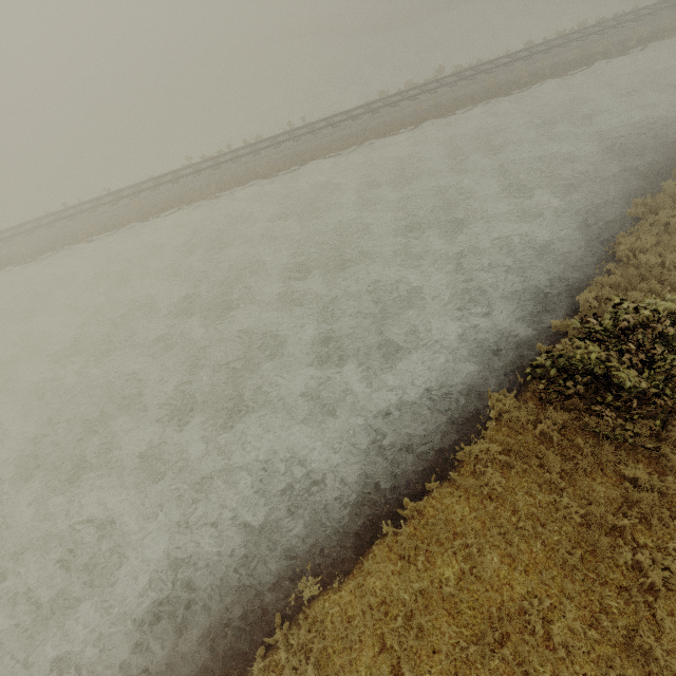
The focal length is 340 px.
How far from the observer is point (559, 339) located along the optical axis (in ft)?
30.8

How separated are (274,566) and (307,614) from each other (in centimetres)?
117

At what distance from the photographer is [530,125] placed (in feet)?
61.2

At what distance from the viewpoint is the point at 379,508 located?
7.60m

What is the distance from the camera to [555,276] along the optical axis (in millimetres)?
11047

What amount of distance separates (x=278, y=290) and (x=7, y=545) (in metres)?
11.1

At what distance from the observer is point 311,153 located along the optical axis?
71.5ft

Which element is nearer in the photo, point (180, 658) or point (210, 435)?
point (180, 658)

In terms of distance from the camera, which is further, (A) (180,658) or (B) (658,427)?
(B) (658,427)

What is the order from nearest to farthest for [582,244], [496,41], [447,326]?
[447,326] < [582,244] < [496,41]

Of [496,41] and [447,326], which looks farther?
[496,41]

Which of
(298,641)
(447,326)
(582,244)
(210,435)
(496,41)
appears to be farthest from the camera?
(496,41)

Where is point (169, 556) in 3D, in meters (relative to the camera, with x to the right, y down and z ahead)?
(-4.02, 5.21, 8.07)

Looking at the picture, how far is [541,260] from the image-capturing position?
11.7 metres

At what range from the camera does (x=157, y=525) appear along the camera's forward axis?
8656mm

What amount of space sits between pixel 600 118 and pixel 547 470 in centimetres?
1950

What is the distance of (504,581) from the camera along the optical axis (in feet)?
20.6

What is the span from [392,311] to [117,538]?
1019 cm
